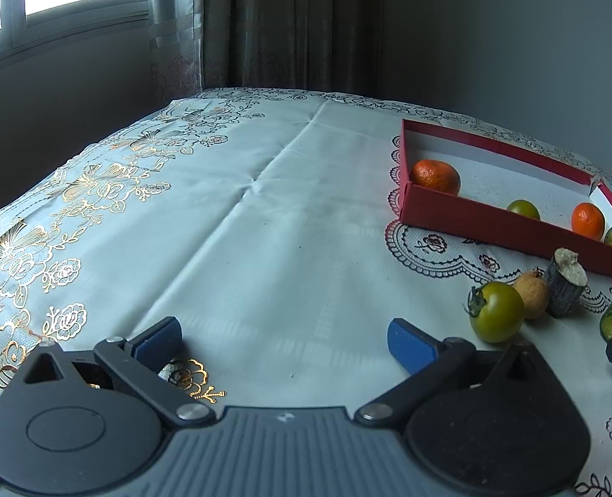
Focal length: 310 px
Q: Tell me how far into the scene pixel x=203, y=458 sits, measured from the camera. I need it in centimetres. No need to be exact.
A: 5 cm or so.
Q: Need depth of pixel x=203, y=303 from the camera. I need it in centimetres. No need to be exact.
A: 17 cm from the camera.
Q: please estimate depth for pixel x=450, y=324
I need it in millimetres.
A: Maybe 162 mm.
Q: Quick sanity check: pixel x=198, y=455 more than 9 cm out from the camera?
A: no
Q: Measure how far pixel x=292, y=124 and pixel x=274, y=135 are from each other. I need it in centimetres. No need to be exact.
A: Roughly 5 cm.
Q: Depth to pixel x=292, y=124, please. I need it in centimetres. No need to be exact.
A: It's 41 cm away.
